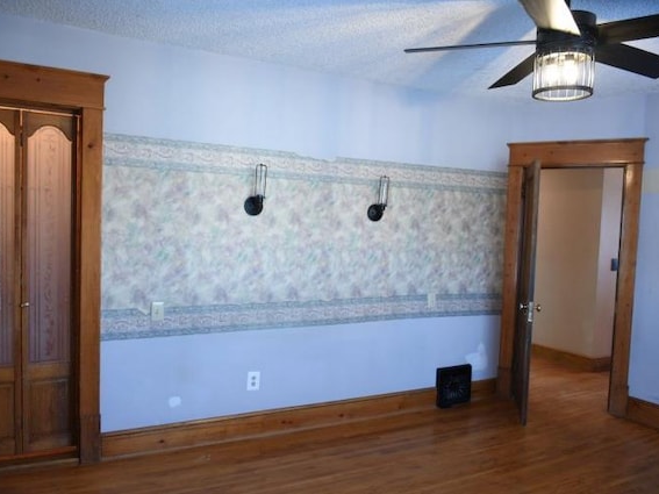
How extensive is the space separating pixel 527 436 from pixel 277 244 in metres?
2.08

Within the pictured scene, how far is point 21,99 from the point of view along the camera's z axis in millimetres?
2594

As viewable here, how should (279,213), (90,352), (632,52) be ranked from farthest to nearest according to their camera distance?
(279,213)
(90,352)
(632,52)

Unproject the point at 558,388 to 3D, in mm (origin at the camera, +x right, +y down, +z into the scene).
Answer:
(1970, 1221, 4613)

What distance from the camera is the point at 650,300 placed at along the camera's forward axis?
3.82 metres

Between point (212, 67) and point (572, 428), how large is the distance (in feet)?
11.0

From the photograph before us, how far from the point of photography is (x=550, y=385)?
4721 mm

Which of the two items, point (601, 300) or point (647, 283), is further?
point (601, 300)

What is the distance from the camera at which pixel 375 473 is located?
2.95 m

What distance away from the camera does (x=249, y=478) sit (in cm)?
283

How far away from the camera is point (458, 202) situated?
13.3 feet

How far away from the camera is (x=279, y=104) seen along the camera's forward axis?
3310 millimetres

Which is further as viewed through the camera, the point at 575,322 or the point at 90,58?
the point at 575,322

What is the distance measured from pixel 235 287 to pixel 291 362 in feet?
2.09

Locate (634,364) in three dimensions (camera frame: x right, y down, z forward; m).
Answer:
(2.21, 0.85, 3.91)

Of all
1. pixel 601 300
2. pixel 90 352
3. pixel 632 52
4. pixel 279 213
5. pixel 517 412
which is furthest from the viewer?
pixel 601 300

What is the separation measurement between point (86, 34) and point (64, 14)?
0.20 meters

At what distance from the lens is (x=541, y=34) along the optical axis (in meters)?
2.07

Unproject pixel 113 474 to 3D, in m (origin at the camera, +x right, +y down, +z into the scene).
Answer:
(-1.15, 1.21, 2.76)

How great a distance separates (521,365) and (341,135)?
2104mm

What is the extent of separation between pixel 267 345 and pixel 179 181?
3.81 ft

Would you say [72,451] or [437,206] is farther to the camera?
[437,206]

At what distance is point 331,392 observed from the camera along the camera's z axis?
3610mm
